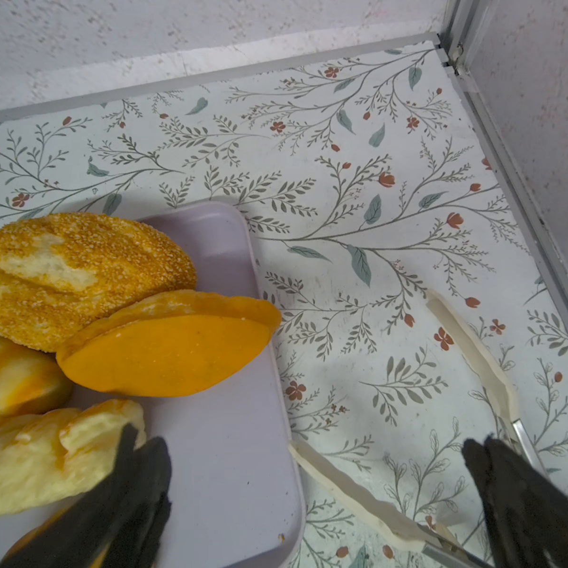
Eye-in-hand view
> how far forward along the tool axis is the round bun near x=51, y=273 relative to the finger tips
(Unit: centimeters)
13.4 centimetres
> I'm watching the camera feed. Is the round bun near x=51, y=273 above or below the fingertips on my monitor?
above
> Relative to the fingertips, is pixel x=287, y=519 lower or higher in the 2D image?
lower
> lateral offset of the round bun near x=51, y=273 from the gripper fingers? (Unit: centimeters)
left: 18.5 centimetres
